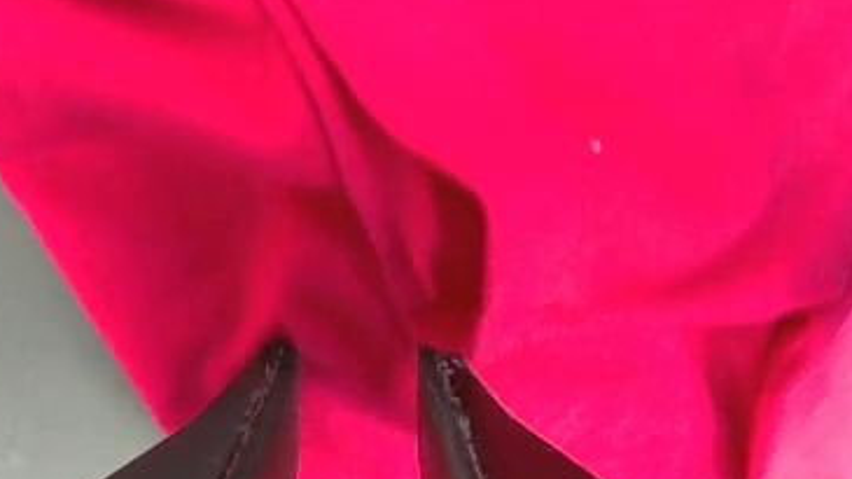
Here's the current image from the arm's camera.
the red cloth at (496, 24) along-axis distance ahead of gripper	31 mm.
the red cloth at (496, 24) side relative to gripper (left/right)	Right.
